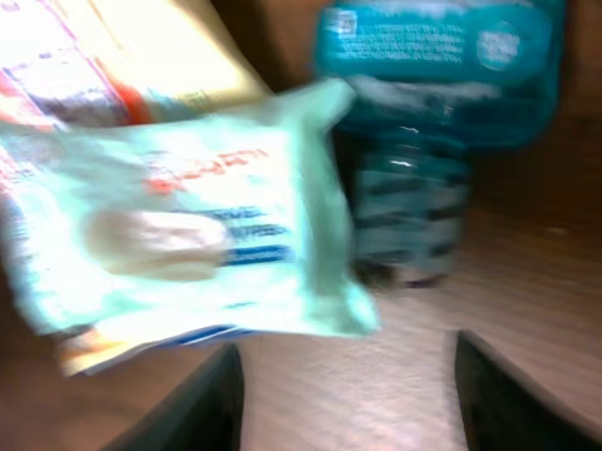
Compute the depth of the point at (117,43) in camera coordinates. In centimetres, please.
13.6 cm
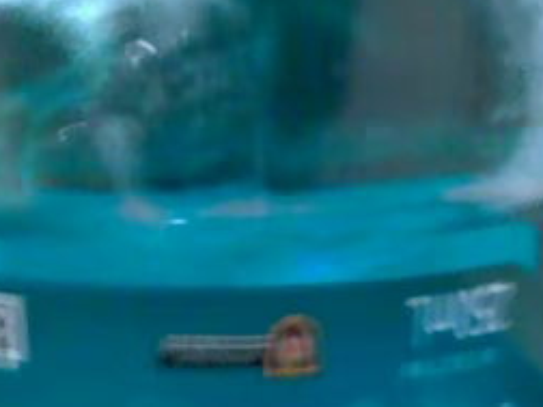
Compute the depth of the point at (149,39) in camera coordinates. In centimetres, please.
6.2 cm
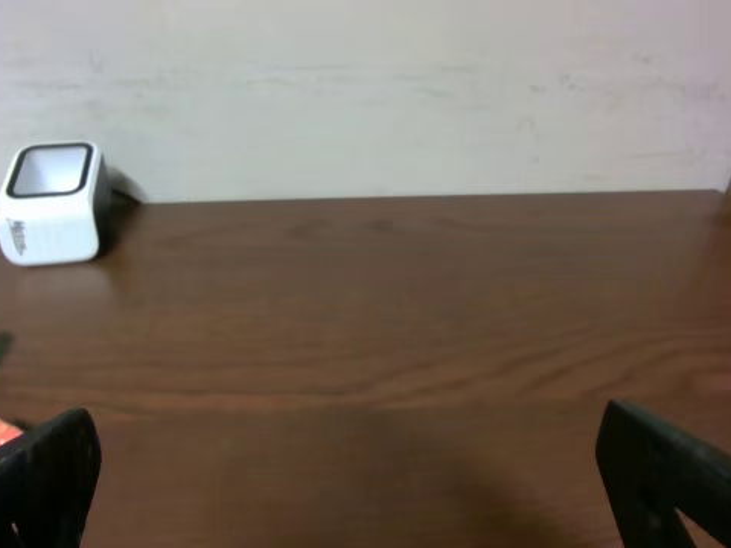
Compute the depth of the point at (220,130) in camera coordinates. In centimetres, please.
54.8 cm
